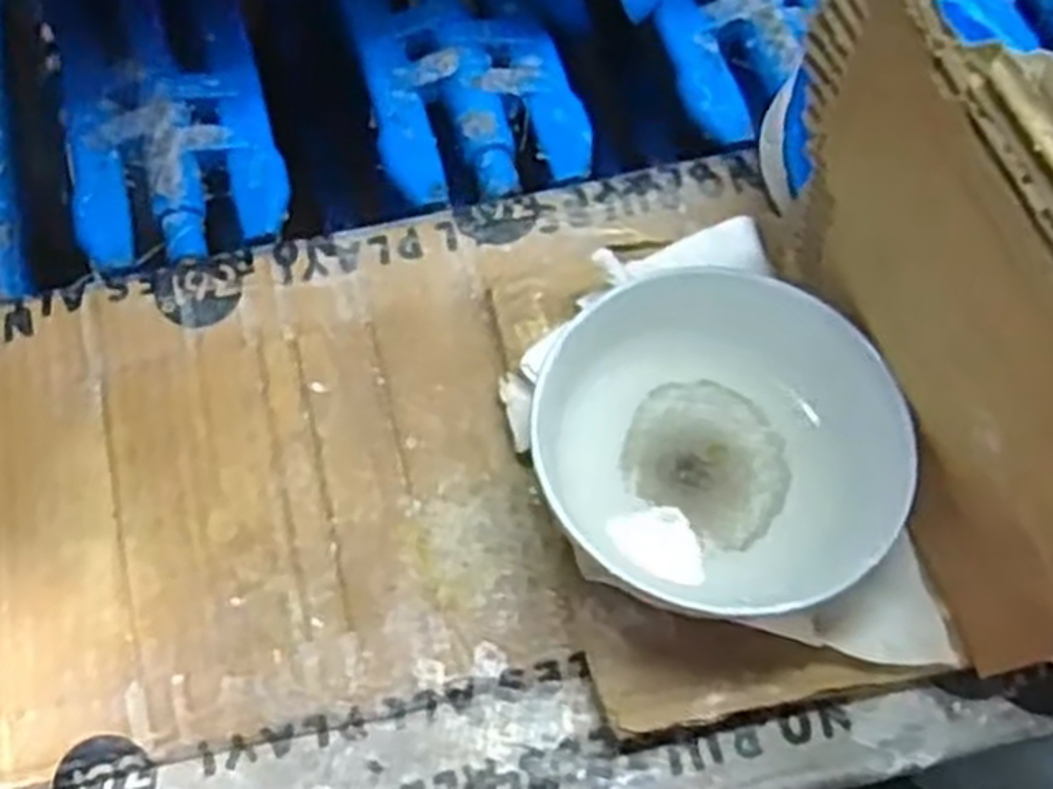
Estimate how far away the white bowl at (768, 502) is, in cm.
35.5
